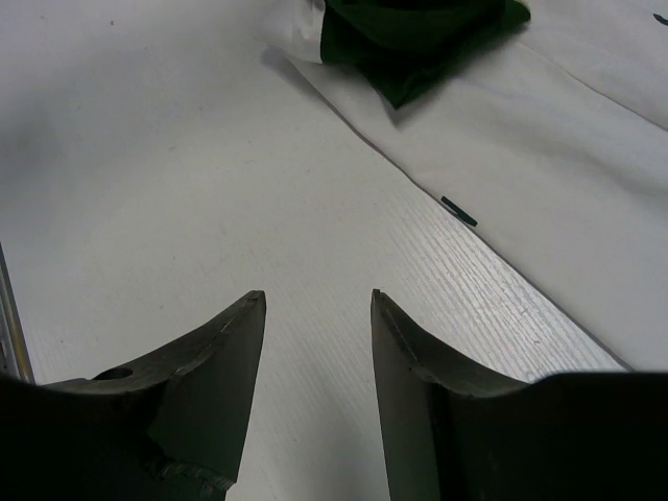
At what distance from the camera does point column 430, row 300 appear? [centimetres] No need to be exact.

26 cm.

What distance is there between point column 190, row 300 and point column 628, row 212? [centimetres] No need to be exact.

31 cm.

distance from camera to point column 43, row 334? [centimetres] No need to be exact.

36 cm.

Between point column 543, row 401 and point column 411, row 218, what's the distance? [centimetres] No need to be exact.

25 cm.

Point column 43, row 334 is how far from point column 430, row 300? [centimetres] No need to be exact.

33 cm.

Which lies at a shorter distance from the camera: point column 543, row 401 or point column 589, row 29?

Point column 543, row 401.

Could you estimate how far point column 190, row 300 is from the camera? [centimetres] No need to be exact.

32 cm.

